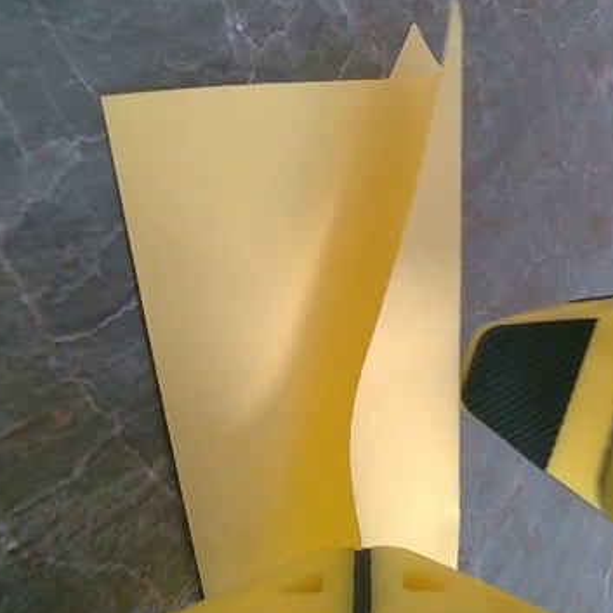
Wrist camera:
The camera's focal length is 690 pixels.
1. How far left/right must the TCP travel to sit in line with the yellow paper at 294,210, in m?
left by 0.011
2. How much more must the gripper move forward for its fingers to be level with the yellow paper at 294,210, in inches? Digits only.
1.3
